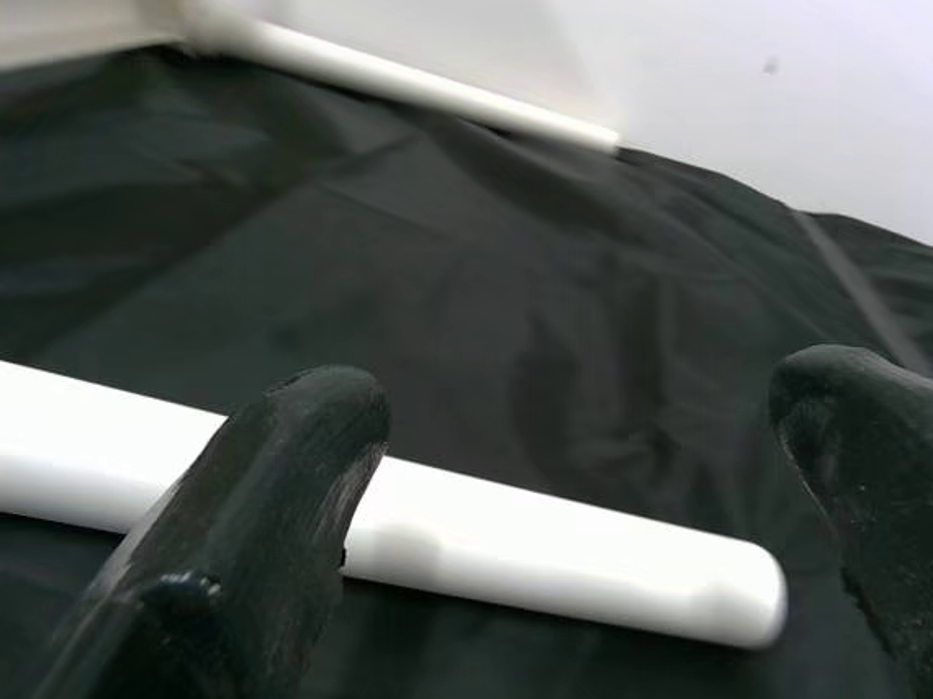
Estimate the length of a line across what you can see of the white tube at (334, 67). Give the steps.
Physical size ≈ 31.0 cm
Opposite edges: (185, 18), (554, 139)
Size in pixels = sqrt((554 - 185)^2 + (139 - 18)^2) = 388 px
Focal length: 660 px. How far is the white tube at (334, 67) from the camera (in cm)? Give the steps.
Distance = focal length * physical size / size in pixels = 660 * 31.0 / 388 = 52.7 cm
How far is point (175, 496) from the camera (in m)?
0.06
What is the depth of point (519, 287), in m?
0.30
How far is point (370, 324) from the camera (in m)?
0.25
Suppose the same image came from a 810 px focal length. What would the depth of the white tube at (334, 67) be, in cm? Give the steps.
Distance = focal length * physical size / size in pixels = 810 * 31.0 / 388 = 64.7 cm
